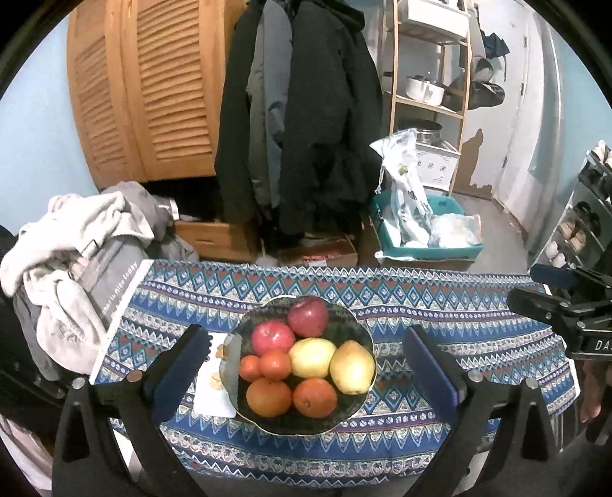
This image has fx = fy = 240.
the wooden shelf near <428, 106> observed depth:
0.598 metres
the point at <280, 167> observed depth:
0.561 metres
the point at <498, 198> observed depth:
1.438 metres
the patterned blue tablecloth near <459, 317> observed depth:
0.415 metres
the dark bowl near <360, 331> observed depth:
0.361 metres
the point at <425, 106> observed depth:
0.599 metres
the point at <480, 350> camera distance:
0.359 metres
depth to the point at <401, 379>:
0.317 metres
